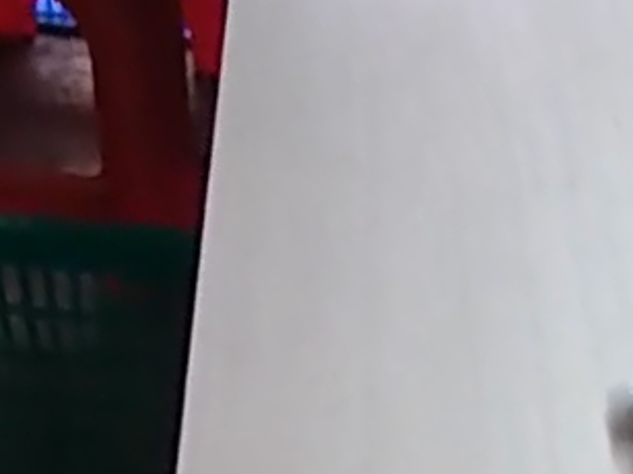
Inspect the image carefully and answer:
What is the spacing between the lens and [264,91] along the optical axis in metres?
0.53

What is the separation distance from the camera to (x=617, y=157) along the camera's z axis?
0.52m

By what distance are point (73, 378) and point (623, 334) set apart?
24.90 inches

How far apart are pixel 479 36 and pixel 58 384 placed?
55.6 cm

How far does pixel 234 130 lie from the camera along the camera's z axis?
1.692ft

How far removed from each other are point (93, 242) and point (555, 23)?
434 millimetres

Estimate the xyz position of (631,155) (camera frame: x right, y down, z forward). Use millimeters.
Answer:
(143, -37, 525)

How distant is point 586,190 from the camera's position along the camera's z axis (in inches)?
20.04

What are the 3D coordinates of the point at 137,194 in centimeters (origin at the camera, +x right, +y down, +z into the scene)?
(-17.4, -4.2, 121.2)

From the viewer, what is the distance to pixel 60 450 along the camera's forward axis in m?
1.03

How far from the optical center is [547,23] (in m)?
0.59

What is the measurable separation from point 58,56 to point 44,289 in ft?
2.35

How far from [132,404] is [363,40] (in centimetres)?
53.3

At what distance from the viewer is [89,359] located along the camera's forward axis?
98.6 cm

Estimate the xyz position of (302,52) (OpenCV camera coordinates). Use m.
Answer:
(-0.006, -0.085, 0.552)

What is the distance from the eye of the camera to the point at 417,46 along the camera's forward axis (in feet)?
1.85

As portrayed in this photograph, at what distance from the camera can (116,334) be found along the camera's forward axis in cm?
97.2
